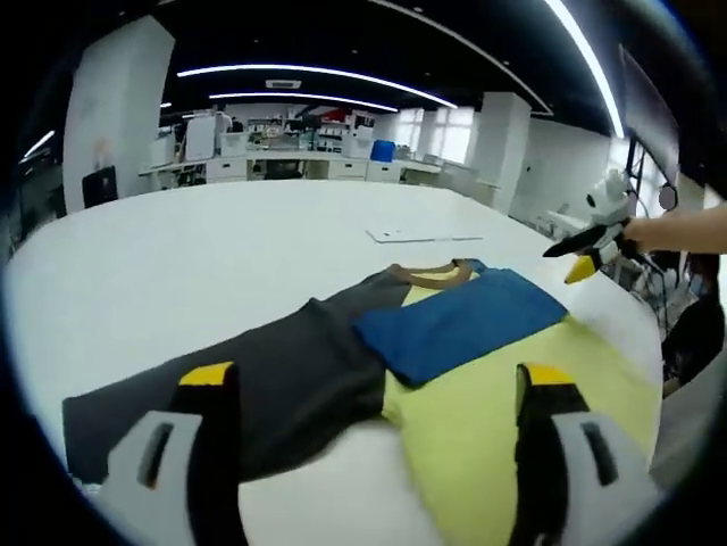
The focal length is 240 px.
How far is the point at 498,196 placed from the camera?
3768 mm

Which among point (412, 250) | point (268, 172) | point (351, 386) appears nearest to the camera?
point (351, 386)

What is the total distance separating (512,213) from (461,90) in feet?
9.709

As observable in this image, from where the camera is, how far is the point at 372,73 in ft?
12.665

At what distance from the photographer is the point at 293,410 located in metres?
0.142

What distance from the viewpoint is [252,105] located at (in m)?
4.817

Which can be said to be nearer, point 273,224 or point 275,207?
point 273,224

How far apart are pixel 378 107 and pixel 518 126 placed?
4093 mm

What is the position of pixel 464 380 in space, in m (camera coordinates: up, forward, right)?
(-0.100, 0.185, 0.079)

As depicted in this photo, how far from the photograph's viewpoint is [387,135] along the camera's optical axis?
6306 mm

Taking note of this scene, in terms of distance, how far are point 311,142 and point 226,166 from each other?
150.89 inches

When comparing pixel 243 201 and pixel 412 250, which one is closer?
pixel 412 250

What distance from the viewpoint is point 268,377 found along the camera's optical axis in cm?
16.2

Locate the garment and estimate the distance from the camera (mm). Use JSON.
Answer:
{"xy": [454, 375], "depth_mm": 189}

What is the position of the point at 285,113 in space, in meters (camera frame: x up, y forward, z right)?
(4.258, 5.306, -2.457)

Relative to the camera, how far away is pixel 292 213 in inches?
20.23

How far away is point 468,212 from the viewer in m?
0.807

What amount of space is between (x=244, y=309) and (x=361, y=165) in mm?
2293
